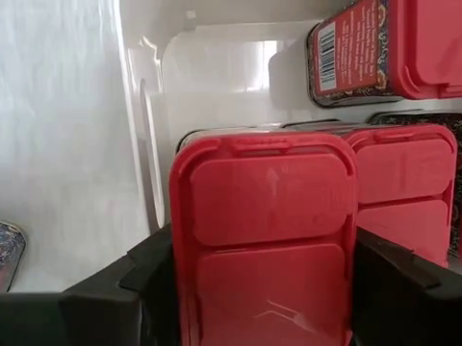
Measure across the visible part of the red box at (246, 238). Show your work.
Actual span ≈ 4.5 cm
Endpoints: (173, 238), (354, 238)
Span in pixels = 354 - 173 = 181 px
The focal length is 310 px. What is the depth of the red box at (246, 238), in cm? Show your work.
Depth = focal length · actual span / span in pixels = 310 · 4.5 / 181 = 7.7 cm
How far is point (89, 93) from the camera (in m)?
0.17
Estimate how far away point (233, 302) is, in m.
0.08
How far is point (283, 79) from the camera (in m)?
0.18
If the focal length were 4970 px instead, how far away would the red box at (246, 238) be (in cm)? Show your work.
Depth = focal length · actual span / span in pixels = 4970 · 4.5 / 181 = 123.6 cm
